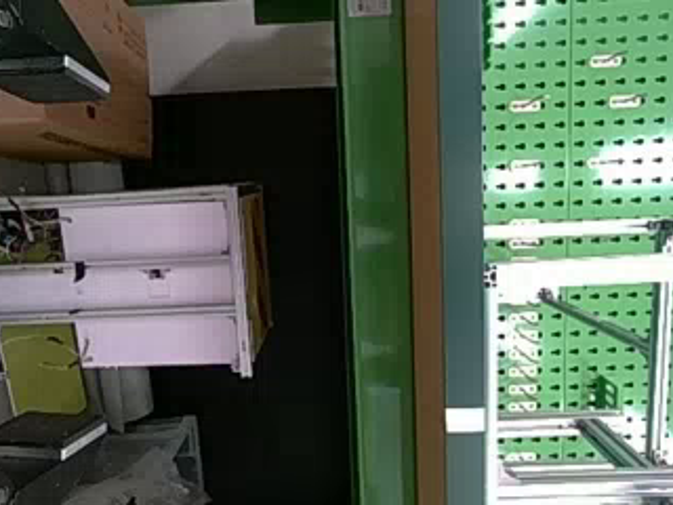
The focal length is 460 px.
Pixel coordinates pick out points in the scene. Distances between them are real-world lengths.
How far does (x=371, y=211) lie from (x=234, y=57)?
0.95 m

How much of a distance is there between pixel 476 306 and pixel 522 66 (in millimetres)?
1040

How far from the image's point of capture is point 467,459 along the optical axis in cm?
34.3

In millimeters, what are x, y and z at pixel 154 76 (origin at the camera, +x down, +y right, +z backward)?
(-477, -495, -1214)

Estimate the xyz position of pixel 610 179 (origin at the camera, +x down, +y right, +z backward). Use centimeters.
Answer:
(-18.7, 70.8, -119.2)

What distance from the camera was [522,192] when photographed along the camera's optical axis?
3.915 feet

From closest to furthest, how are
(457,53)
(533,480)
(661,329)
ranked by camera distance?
(457,53), (533,480), (661,329)

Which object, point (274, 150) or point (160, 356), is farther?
point (274, 150)

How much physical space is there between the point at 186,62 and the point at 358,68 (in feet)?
3.11

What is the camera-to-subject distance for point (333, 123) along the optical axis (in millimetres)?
1210

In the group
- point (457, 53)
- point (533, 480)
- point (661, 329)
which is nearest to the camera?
point (457, 53)

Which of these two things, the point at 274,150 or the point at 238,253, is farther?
the point at 274,150

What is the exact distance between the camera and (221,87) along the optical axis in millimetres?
1220

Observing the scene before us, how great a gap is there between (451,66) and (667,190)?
1182 mm

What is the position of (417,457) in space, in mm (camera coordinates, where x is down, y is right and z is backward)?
(211, 83, -466)

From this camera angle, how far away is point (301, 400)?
1303 mm

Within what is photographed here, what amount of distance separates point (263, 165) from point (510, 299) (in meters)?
0.74

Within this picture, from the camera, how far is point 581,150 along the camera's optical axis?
118.2 cm

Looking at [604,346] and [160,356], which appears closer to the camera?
[160,356]

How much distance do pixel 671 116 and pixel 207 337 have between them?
1.25 metres

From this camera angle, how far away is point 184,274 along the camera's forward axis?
0.84 meters

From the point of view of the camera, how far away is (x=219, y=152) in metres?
1.22

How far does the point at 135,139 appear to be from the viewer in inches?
38.72
